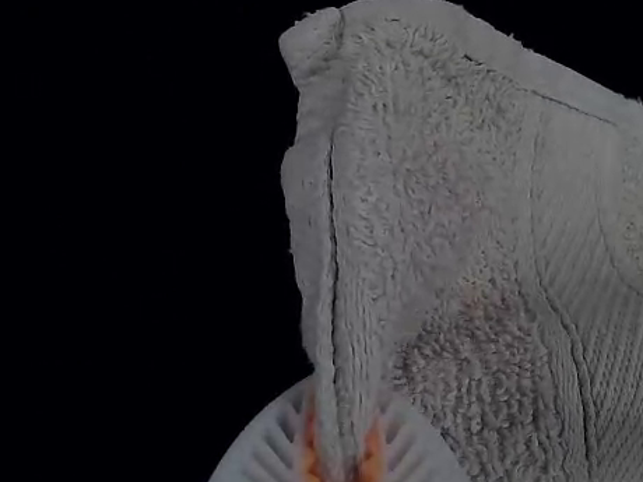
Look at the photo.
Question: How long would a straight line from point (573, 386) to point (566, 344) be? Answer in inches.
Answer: 0.4

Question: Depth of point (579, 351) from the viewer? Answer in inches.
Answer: 6.2

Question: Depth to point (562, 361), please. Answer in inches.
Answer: 6.2

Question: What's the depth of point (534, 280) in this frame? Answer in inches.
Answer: 6.4

